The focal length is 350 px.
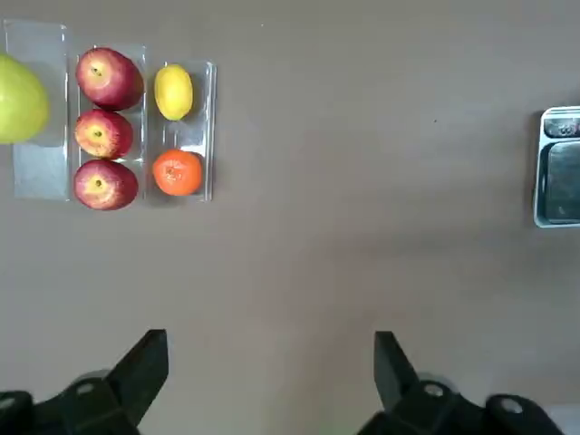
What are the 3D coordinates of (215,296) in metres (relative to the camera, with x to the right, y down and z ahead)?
(-0.144, 0.140, 0.662)

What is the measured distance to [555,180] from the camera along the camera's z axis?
595mm

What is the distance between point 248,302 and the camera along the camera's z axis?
2.175ft

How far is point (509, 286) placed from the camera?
0.649m

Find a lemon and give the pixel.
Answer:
[173,91]

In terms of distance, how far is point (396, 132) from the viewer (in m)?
0.611

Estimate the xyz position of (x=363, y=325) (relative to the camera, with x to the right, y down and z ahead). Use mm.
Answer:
(137, 196, 666)

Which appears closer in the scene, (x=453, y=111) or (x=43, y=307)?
(x=453, y=111)

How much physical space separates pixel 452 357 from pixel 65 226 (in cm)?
77.2

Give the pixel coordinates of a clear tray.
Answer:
[41,171]

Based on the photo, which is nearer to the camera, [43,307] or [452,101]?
[452,101]

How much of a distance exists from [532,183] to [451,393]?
0.661 metres

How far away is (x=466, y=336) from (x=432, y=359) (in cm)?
7.7

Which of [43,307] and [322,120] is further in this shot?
[43,307]

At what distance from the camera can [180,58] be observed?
59.6 centimetres

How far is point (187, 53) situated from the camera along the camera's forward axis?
1.953ft

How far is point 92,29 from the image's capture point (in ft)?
1.940

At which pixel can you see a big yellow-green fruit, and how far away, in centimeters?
(23, 101), 40.7 centimeters

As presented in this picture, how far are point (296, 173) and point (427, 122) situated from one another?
0.243 metres

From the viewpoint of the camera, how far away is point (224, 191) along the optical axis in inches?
24.86
